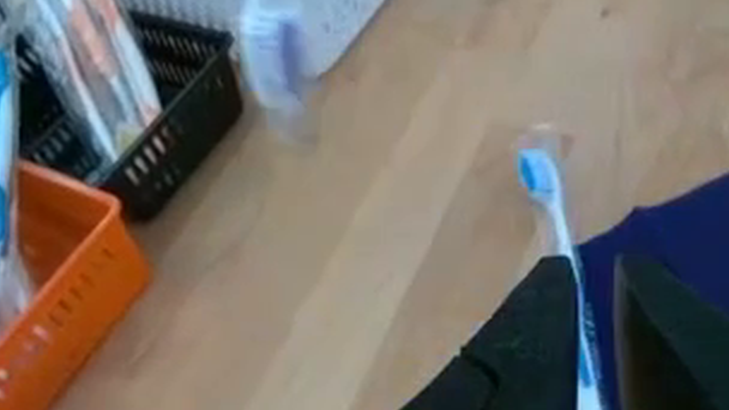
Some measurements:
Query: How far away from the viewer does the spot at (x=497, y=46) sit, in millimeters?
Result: around 442 millimeters
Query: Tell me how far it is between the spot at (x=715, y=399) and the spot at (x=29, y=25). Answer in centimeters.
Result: around 49.9 centimeters
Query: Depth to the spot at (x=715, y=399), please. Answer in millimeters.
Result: around 63 millimeters
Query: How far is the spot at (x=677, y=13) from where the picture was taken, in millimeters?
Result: around 408 millimeters
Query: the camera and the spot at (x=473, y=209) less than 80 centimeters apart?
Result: yes
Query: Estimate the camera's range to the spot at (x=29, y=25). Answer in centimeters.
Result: around 49.2 centimeters
